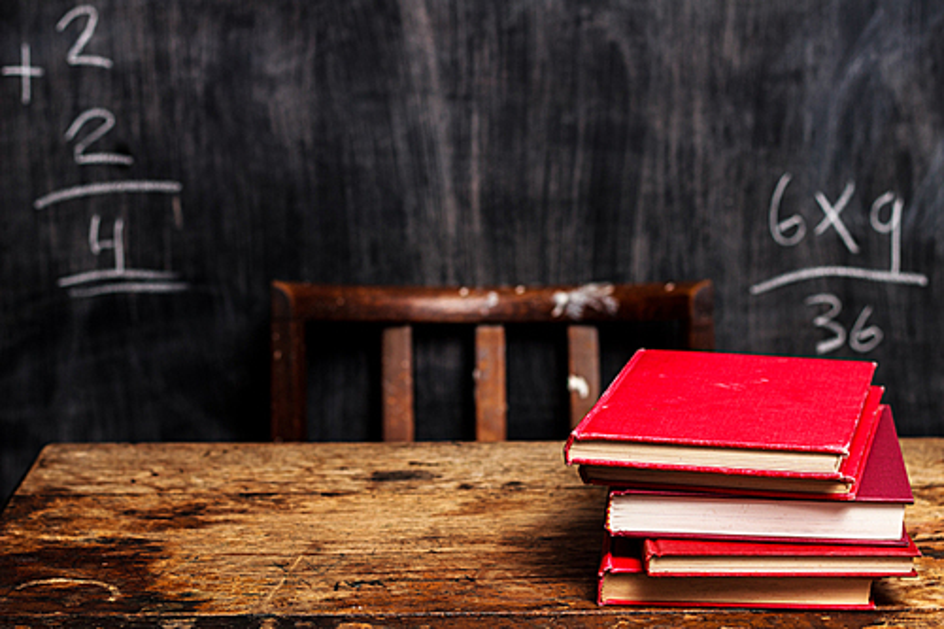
Pick the larger object: the top red book at (727,414) or the chair backrest at (488,337).

chair backrest

Before the grasp: does the stack of books at (746,482) fit within a 10 centimetres grip aperture? (Y/N)

N.

Work out how far the stack of books at (746,482) is from the top red book at (727,414). [cm] Number only.

4.9

